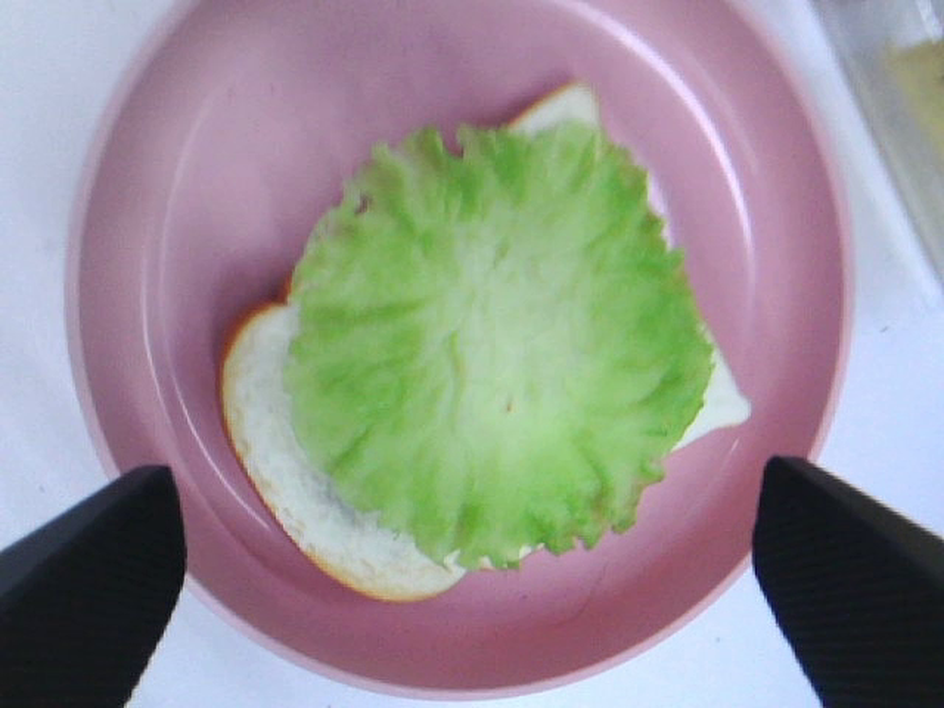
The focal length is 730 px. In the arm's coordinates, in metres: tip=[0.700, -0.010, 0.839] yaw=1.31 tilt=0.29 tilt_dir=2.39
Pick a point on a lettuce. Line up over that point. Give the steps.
Lettuce: at (499, 365)
Where the gripper would land: (424, 411)
Gap right in the picture ≈ 0.021 m
Gap up in the picture ≈ 0.012 m
Picture right, in the arm's axes = (cos(yaw), sin(yaw)) = (cos(1.31), sin(1.31)) = (0.258, 0.966)
Picture up, in the arm's axes = (-sin(yaw), cos(yaw)) = (-0.966, 0.258)
Move = gap right × picture right + gap up × picture up = 0.021 × (0.258, 0.966) + 0.012 × (-0.966, 0.258) = (-0.006, 0.023) m
Target = tip + move = (0.700, -0.010) + (-0.006, 0.023) = (0.694, 0.013) m
Distance to move = √((-0.006)² + 0.023²) = 0.024 m
Lined up before moving (within 0.02 m)? 0.024 ≥ 0.02, so no
